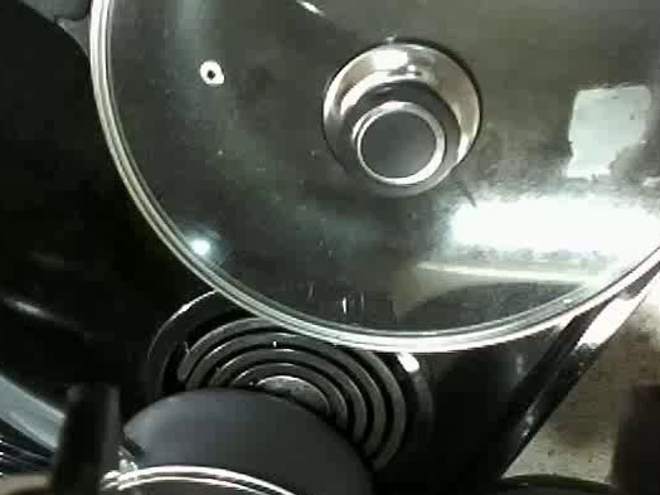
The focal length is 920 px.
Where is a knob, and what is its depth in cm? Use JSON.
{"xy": [399, 96], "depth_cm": 42.9}
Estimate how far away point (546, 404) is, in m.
0.55
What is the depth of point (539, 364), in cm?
53.6
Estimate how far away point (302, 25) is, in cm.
43.2
